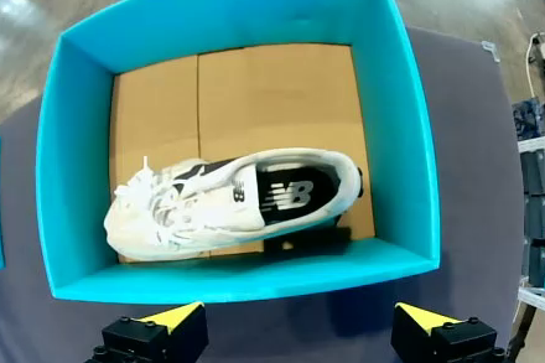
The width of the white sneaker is 7.0 centimetres.
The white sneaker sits 20.8 centimetres from the camera.
